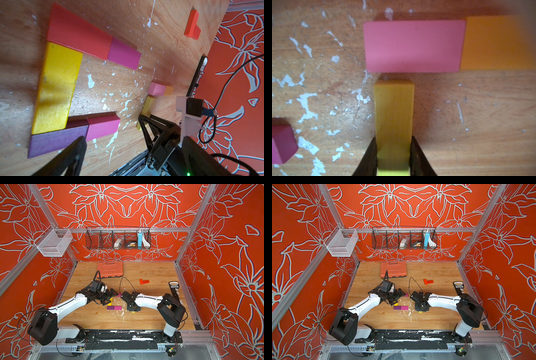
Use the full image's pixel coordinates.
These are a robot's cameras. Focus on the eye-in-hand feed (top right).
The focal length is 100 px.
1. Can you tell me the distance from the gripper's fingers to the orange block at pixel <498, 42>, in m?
0.106 m
